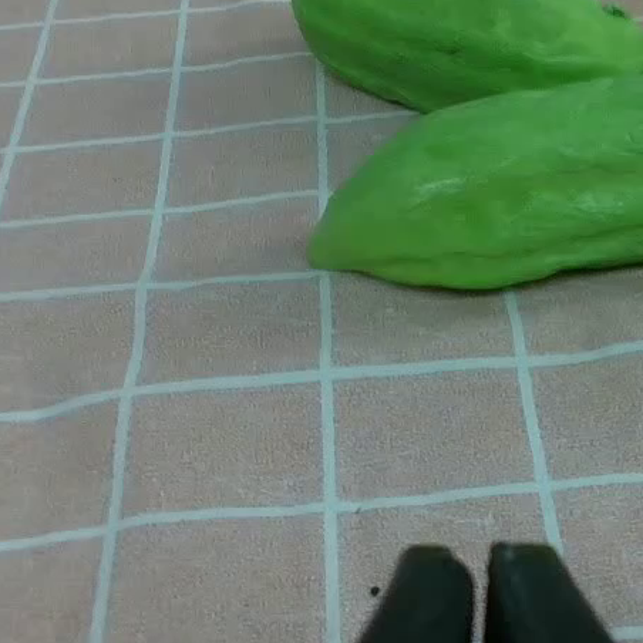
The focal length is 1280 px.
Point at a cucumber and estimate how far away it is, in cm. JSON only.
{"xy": [622, 169], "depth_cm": 31.3}
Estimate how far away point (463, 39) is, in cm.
36.3
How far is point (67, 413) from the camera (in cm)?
31.1
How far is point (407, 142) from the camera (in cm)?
32.5
